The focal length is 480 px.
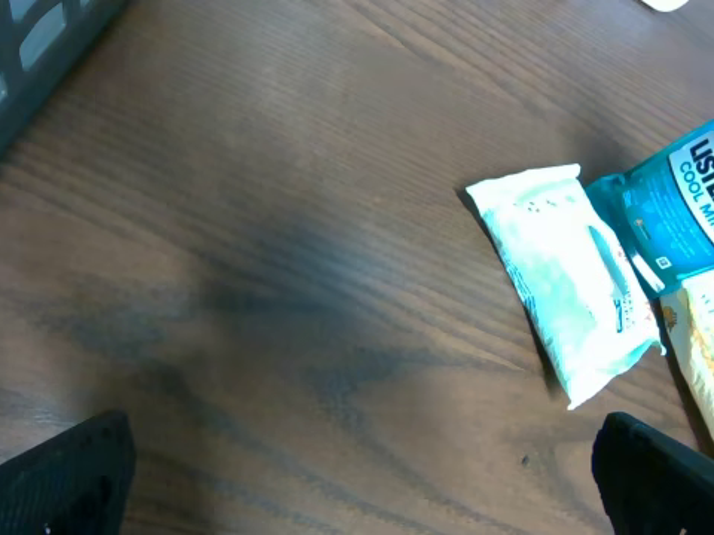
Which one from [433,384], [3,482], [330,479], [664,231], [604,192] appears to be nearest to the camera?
[3,482]

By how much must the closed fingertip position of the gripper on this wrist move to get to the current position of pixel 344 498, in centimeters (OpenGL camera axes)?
(-0.5, -5.9, -9.7)

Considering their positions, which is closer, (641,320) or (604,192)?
(641,320)

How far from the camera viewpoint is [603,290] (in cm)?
23.4

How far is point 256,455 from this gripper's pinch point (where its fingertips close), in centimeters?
10.5

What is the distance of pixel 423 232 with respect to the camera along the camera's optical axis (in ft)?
0.822

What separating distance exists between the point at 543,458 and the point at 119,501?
0.656ft

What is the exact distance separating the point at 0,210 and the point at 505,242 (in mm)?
223

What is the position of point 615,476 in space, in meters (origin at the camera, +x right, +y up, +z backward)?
(0.048, -0.039, -0.089)

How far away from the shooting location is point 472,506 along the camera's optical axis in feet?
0.695

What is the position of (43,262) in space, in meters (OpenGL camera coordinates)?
(-0.116, 0.002, -0.178)

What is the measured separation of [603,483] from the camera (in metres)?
0.093

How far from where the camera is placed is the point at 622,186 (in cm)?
26.5

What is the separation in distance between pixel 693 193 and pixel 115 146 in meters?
0.269

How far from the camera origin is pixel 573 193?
0.860ft

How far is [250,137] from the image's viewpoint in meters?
0.231

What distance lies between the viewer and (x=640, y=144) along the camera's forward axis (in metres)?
0.352

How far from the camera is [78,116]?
0.662ft

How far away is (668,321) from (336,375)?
0.683ft

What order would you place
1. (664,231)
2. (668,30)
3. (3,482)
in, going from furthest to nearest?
(668,30)
(664,231)
(3,482)

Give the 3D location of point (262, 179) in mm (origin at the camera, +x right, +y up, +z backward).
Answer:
(-44, 41, -226)

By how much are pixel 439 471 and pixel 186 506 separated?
0.345 ft

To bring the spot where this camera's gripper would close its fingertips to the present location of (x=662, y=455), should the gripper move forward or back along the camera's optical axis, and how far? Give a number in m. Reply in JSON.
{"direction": "back", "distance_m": 0.019}

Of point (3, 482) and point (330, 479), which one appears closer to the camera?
point (3, 482)

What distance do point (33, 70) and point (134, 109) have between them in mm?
47

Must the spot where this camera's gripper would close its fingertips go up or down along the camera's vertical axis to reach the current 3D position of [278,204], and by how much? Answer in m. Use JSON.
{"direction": "up", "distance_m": 0.063}

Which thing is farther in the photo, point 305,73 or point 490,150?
point 490,150
